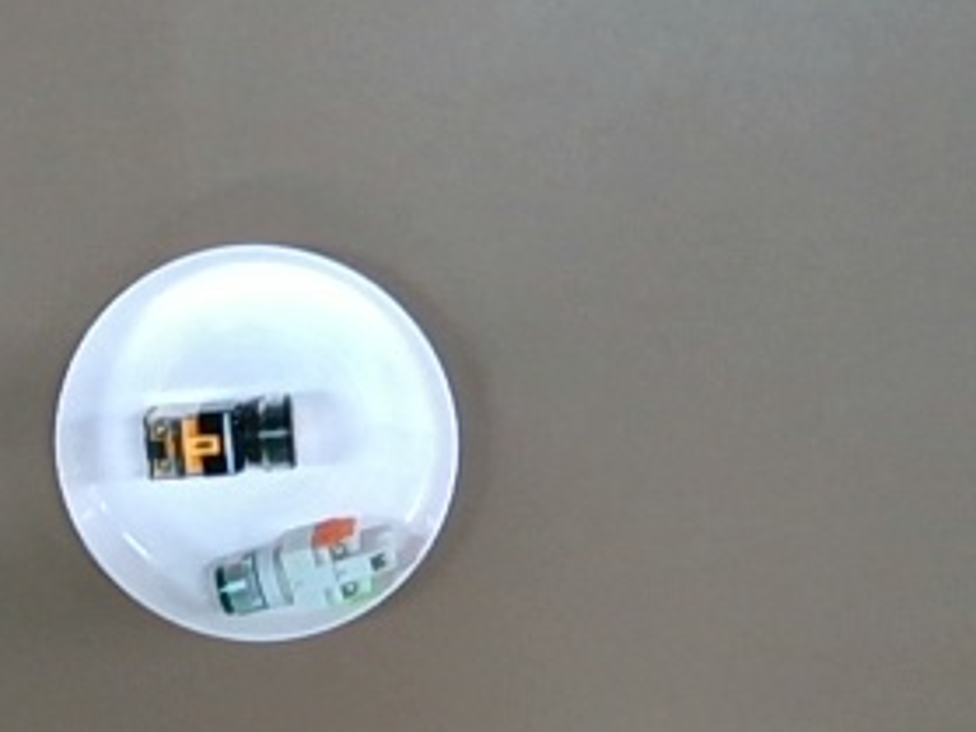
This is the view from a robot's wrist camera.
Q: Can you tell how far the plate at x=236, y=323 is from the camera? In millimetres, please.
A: Approx. 625 millimetres.
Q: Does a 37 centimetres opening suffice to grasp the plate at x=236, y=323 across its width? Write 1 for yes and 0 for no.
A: 1
